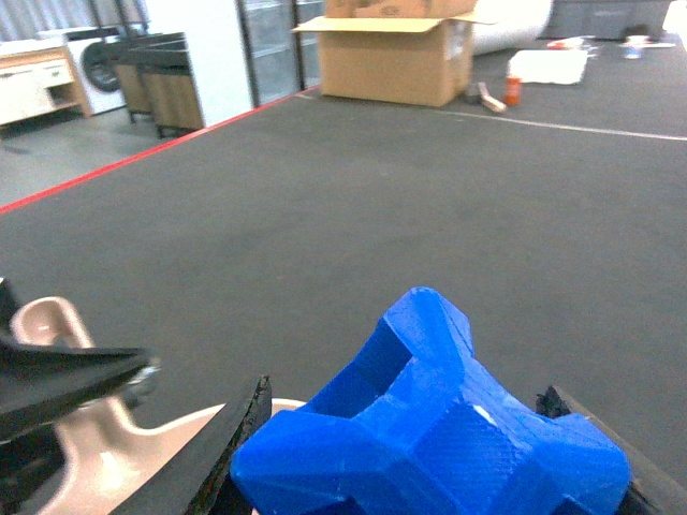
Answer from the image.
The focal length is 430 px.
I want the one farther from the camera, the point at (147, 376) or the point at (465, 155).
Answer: The point at (465, 155)
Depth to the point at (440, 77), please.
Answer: 125.8 centimeters
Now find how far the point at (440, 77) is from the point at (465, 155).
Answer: 42.3 centimeters
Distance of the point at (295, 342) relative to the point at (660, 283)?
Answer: 49.2 centimeters
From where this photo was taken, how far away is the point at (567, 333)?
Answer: 50.5 centimeters
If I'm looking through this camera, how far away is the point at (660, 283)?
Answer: 57.2 centimeters
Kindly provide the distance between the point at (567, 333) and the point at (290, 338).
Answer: 32.9 centimeters
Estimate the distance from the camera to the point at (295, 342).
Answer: 50.4 centimeters
